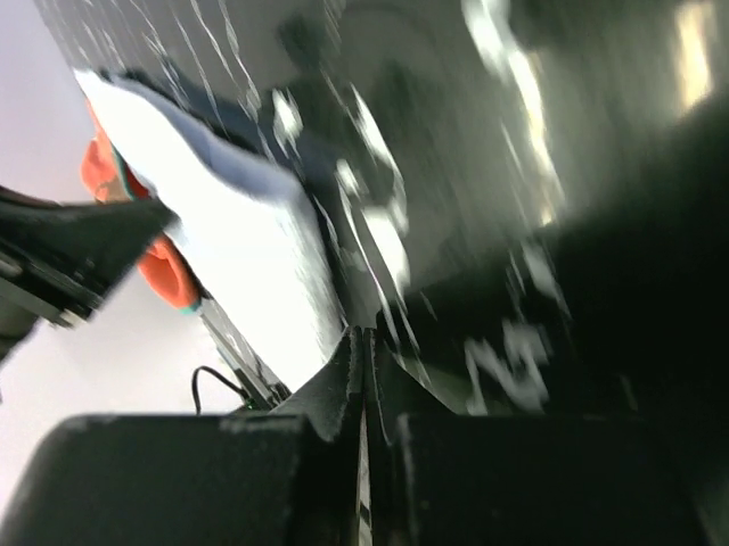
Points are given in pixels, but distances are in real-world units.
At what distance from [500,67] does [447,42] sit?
0.01 m

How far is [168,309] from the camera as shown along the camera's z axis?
0.79 m

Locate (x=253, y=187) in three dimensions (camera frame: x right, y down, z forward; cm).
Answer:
(-3.9, -3.1, 15.1)

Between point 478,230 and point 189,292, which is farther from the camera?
point 189,292

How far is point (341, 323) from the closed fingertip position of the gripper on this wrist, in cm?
2.3

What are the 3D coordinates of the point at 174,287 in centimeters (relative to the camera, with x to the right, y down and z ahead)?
(-26.1, 1.3, 59.7)

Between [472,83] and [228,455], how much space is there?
0.06m

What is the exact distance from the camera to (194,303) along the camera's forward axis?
60.0 centimetres

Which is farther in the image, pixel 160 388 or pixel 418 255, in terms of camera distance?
pixel 160 388

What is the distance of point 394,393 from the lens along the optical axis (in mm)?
90

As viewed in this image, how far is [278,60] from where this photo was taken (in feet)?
0.37

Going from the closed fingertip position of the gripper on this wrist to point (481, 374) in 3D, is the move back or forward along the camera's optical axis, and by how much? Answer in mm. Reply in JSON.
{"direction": "back", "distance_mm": 43}

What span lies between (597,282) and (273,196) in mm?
100

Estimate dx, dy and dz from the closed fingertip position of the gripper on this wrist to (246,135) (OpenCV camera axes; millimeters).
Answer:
(-42, -70, 10)

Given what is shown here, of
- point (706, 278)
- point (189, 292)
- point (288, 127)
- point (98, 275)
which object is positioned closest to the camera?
point (706, 278)

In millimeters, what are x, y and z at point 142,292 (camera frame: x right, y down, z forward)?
(-386, 26, 757)

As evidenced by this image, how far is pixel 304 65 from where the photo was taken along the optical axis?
104 mm

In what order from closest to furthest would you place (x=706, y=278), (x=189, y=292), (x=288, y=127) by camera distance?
(x=706, y=278), (x=288, y=127), (x=189, y=292)

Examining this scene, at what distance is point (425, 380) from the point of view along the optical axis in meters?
0.10

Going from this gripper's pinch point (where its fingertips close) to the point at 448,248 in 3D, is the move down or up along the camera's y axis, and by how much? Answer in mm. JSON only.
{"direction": "up", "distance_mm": 25}

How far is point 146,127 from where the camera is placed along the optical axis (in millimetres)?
233

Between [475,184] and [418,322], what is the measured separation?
0.167 ft

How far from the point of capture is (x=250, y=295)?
0.732 feet

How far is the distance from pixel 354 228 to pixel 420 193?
1.40 inches

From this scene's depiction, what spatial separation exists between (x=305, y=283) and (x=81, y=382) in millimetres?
768

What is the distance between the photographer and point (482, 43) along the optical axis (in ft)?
0.21
